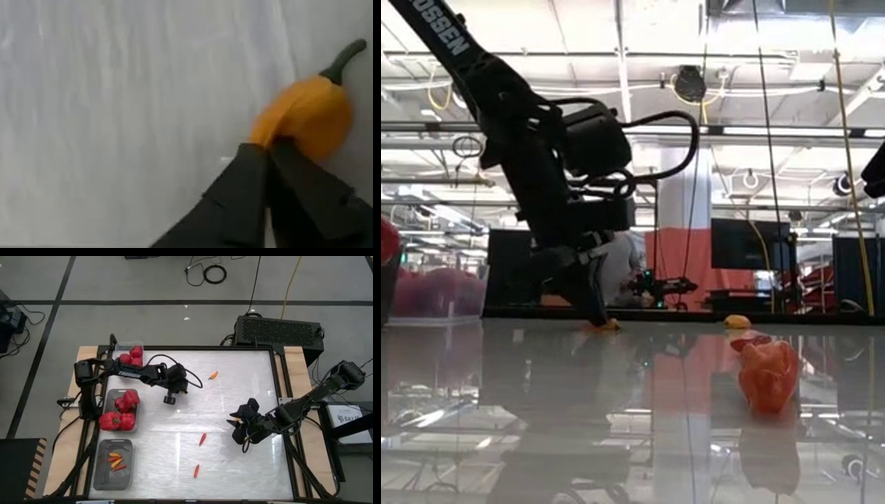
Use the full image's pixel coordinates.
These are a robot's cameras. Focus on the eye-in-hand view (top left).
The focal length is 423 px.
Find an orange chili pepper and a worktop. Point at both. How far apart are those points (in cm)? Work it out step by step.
Orange chili pepper: pixel (304, 116), depth ≈ 9.9 cm
Worktop: pixel (47, 9), depth ≈ 11.7 cm
Gap across the image ≈ 7.4 cm
Depth gap = 11.7 − 9.9 = 1.8 cm
Distance = √(gap across the image² + depth gap²) = √(7.4² + 1.8²) = 7.6 cm
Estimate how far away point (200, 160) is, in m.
0.106
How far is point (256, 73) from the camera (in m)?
0.102
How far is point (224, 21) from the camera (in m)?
0.104
